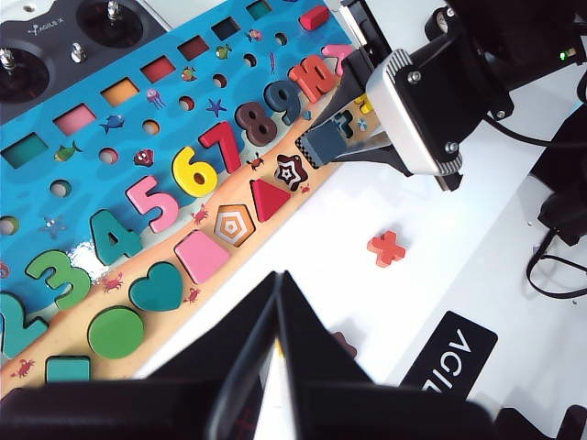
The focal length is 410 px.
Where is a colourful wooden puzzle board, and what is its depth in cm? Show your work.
Position in the image: (101, 183)
Edge pixels: (93, 75), (215, 289)
Size in pixels = √((215 − 93)² + (289 − 75)²) = 246 px
Physical size ≈ 18.4 cm
Distance = focal length × physical size / size in pixels = 410 × 18.4 / 246 = 30.7 cm
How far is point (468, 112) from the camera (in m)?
0.26
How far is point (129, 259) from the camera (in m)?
0.30
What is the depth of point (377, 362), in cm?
35.0
